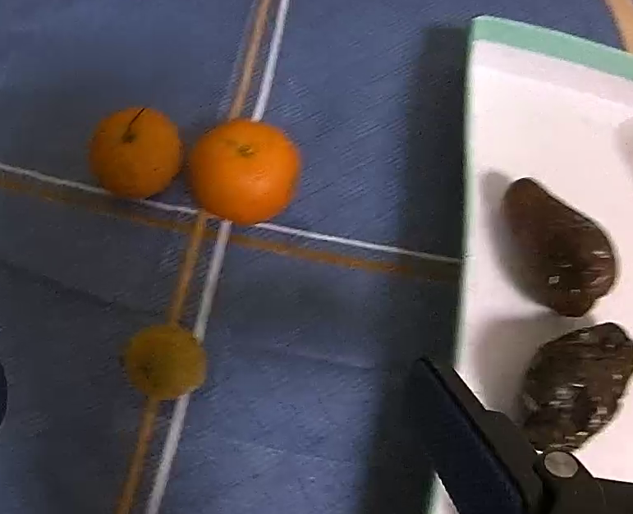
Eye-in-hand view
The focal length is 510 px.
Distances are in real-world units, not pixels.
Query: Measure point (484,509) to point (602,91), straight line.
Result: Approximately 21.0 cm.
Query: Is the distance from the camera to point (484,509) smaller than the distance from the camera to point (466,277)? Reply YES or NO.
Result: YES.
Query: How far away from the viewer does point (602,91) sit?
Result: Approximately 21.0 cm.
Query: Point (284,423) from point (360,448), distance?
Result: Approximately 2.7 cm.
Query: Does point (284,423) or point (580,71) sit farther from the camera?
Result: Point (580,71).
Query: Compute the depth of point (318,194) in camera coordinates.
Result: Approximately 19.1 cm.
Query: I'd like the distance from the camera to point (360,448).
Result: Approximately 15.9 cm.
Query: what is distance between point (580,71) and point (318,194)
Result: Approximately 14.2 cm.
